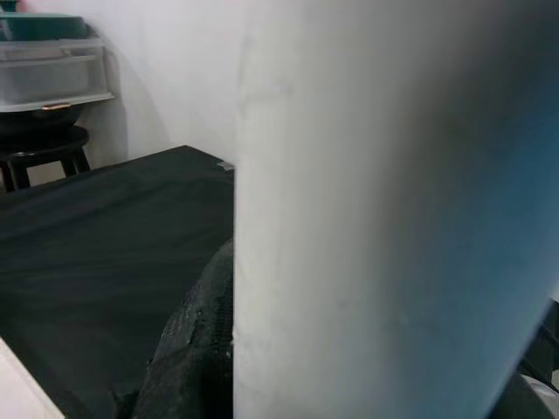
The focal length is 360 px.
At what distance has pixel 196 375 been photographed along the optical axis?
61 mm

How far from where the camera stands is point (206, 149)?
844mm

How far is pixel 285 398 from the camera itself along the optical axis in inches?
2.50

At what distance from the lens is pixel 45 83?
0.811 meters

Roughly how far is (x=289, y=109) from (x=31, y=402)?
1.387 feet

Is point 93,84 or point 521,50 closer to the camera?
point 521,50

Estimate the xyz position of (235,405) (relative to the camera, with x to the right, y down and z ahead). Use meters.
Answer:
(-0.009, 0.037, 0.065)

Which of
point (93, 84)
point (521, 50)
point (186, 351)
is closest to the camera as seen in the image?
point (521, 50)

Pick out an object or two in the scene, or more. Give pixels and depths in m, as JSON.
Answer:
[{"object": "black stool", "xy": [39, 143], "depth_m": 0.863}, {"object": "leg", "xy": [376, 210], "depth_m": 0.051}]

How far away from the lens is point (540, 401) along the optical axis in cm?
6.2

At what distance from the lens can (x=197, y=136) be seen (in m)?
0.841

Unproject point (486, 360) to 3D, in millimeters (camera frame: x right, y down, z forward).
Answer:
(35, 27, 62)

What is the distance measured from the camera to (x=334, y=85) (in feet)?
0.158

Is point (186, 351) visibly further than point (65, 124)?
No

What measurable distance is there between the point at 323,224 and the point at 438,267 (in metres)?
0.018

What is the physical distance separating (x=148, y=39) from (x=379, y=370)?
0.902 m

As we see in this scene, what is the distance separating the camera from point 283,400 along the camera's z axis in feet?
0.209

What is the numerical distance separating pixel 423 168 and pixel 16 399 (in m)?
0.442
